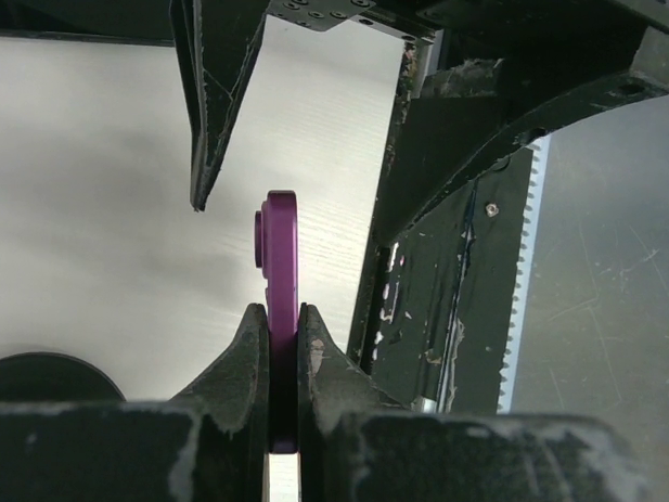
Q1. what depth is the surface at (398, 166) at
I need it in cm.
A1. Looks like 21.4 cm.

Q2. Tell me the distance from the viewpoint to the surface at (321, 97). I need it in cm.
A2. Looks like 34.2 cm.

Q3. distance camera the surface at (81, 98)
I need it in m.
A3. The depth is 0.278 m.

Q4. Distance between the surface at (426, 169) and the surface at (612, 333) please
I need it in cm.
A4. Just about 32.8 cm.

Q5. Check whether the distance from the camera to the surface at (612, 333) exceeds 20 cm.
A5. yes

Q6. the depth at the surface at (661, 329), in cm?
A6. Approximately 45.2 cm.

